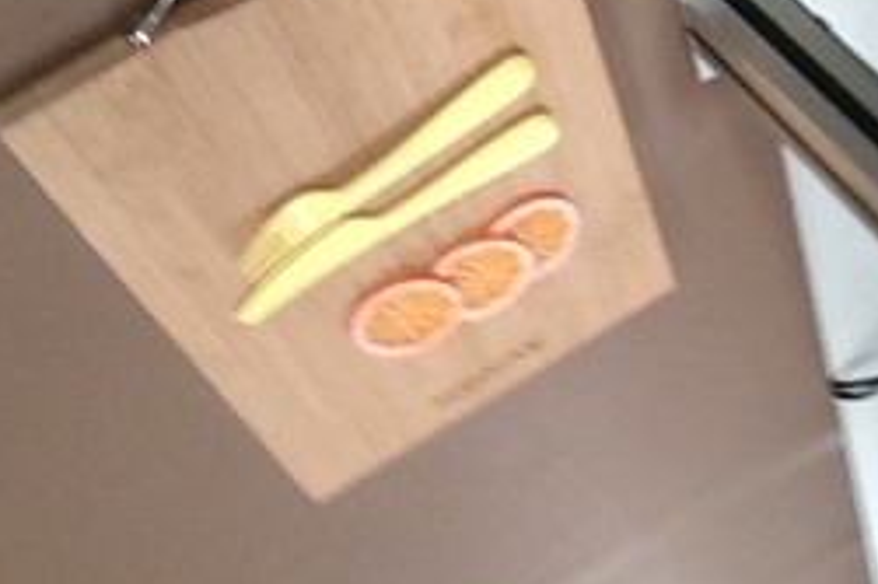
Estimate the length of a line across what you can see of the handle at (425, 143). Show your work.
True size ≈ 10.6 cm
Endpoints: (348, 203), (534, 60)
Size in pixels = √((534 - 348)² + (203 - 60)²) = 235 px
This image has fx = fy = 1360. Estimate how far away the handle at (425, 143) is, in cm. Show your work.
Depth = focal length · true size / size in pixels = 1360 · 10.6 / 235 = 61.3 cm
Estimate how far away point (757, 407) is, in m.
0.949
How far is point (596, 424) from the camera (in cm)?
87.0
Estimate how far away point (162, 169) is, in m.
0.563
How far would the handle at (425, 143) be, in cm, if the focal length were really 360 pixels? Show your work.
Depth = focal length · true size / size in pixels = 360 · 10.6 / 235 = 16.2 cm
